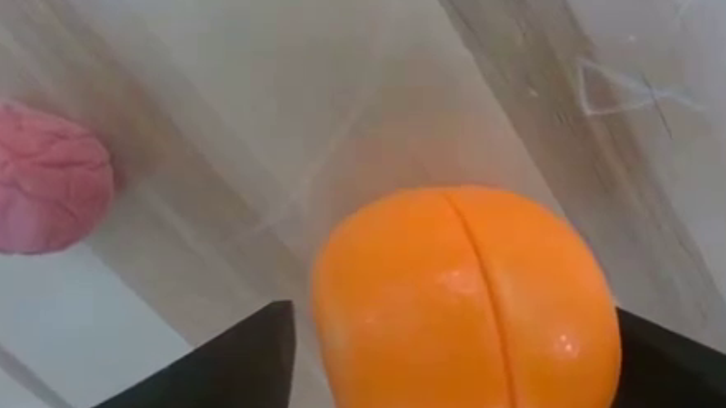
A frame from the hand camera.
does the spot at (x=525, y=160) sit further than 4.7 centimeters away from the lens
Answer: yep
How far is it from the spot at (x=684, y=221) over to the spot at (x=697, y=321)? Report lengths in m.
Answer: 0.028 meters
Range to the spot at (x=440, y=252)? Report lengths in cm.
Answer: 7.7 centimeters
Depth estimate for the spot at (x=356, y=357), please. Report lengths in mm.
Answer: 76 millimeters
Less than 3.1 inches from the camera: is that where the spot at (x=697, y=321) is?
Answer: nope
